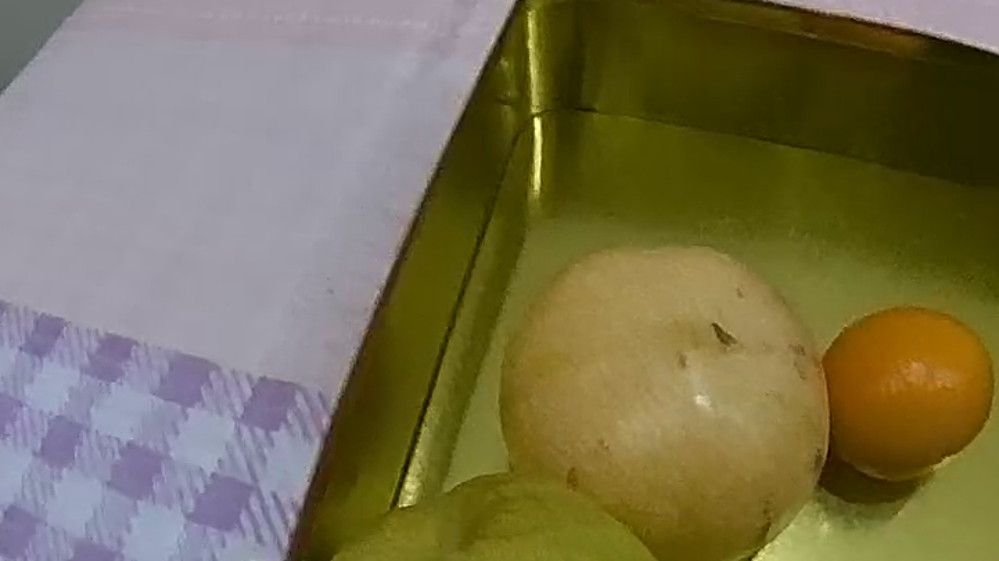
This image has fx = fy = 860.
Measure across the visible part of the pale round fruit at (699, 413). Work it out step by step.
True size ≈ 6.2 cm
Endpoints: (535, 301), (812, 490)
Apparent size = √((812 − 535)² + (490 − 301)²) = 335 px
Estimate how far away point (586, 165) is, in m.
0.23
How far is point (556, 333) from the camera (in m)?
0.15
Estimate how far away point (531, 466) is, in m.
0.15
